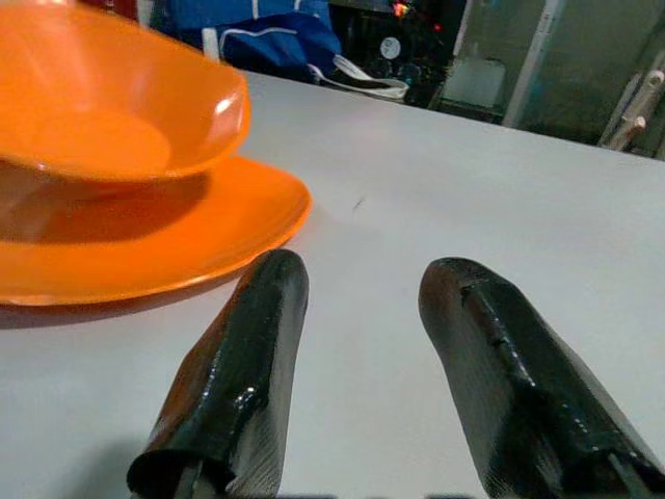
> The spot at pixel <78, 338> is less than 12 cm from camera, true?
No
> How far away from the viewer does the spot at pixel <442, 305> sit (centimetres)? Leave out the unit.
9.0
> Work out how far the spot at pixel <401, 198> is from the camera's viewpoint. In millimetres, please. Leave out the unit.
360
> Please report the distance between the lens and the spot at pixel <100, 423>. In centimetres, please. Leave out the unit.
14.8
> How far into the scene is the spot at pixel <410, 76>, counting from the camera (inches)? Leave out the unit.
34.8
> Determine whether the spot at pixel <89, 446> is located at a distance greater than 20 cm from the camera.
No
